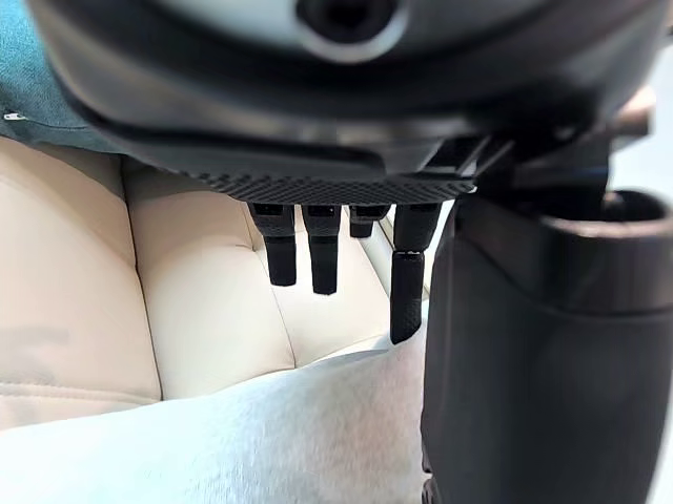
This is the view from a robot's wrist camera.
I need to know if the surface at 222,400 is closer than 8.7 cm to the camera. (yes/no)
Answer: no
From the viewpoint of this shot, is the surface at 411,432 under 6 cm away? (yes/no)
Answer: no
Depth ordering question: the surface at 523,82 in front of the surface at 450,254 relative to the camera? (yes/no)
Answer: yes
Compare the surface at 38,171 with the surface at 421,476: which one is closer to the camera?
Answer: Of the surface at 38,171 and the surface at 421,476, the shallower in depth is the surface at 421,476.
